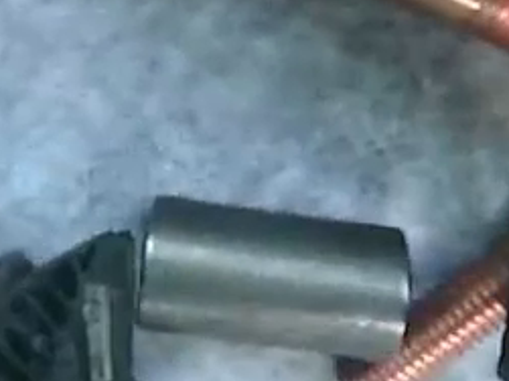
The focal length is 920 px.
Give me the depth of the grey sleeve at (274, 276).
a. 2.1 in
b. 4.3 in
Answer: b
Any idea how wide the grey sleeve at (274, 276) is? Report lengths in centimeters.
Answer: 1.6 cm
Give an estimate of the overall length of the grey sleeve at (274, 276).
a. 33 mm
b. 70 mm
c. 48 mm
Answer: a
